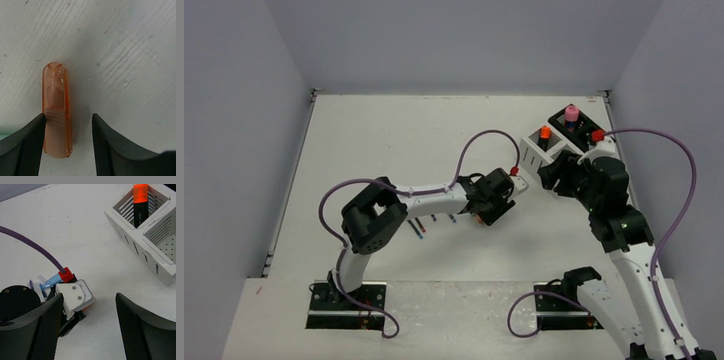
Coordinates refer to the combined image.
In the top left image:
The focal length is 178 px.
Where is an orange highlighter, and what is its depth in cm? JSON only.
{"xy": [57, 94], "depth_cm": 14.3}
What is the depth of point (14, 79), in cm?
15.1
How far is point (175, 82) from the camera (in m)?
0.150
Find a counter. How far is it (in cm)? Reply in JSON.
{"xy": [146, 53], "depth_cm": 14.3}
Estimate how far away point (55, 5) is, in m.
0.132
